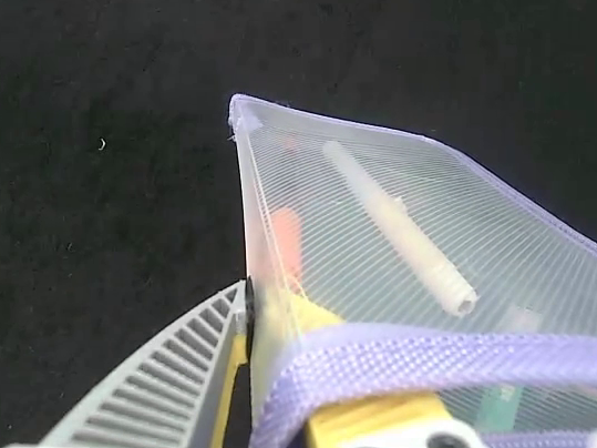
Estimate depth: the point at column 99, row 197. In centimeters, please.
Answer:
26.3 cm
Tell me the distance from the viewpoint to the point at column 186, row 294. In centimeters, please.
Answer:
26.4 cm
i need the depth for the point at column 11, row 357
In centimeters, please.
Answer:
25.5 cm
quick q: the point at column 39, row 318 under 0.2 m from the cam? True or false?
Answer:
False
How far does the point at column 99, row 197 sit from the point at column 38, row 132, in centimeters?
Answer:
4.6 cm
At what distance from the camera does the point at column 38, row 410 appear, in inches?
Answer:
10.0 in
